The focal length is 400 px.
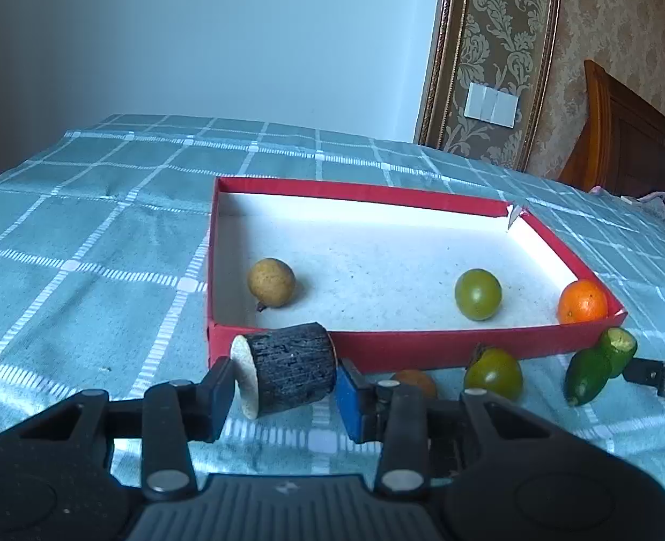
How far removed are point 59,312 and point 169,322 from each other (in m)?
0.069

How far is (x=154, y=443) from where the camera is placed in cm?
6.8

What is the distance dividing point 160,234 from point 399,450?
26.5cm

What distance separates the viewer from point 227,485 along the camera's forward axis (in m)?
0.058

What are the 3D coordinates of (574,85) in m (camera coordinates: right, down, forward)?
(0.772, -0.566, 0.984)

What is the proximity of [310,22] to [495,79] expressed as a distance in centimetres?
46.3

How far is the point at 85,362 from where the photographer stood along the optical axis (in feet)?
0.557

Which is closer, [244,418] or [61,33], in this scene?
[244,418]

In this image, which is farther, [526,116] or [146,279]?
[526,116]

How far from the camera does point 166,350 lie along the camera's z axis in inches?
7.58

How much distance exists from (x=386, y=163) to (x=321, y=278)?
0.306m

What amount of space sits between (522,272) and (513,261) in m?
0.019

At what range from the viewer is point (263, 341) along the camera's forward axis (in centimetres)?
13.5

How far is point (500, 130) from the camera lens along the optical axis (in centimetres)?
92.9

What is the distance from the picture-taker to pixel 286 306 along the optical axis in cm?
23.7

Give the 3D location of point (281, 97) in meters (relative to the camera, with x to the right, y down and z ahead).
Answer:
(-0.104, -0.373, 0.802)

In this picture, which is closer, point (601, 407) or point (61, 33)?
point (601, 407)

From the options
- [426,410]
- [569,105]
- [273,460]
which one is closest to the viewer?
[426,410]

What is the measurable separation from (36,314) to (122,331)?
0.189ft

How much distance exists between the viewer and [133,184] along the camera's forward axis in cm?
34.5

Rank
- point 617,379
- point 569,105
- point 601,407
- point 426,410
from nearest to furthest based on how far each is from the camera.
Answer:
1. point 426,410
2. point 601,407
3. point 617,379
4. point 569,105

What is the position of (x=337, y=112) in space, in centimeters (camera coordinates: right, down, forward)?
(1.7, -35.7, 85.9)

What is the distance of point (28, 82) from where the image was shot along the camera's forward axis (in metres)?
0.585
